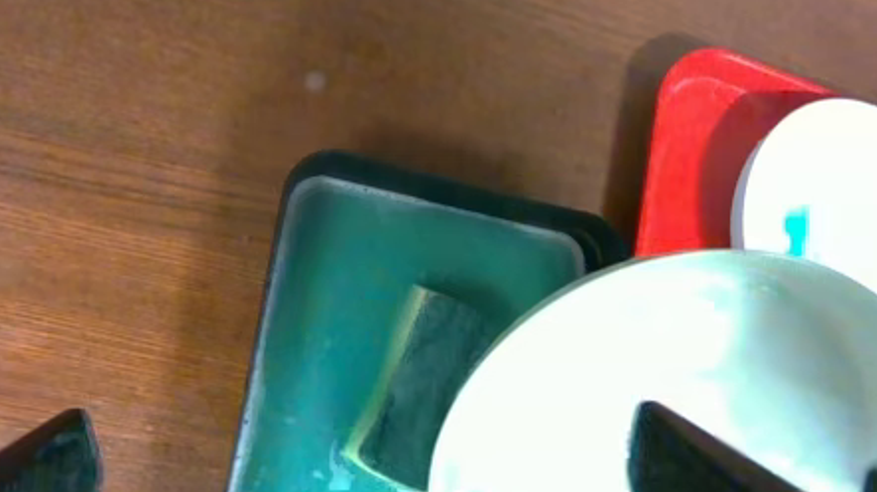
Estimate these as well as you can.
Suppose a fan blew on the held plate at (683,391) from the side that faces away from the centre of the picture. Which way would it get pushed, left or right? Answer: Left
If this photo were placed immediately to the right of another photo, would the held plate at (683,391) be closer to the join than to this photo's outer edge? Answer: No
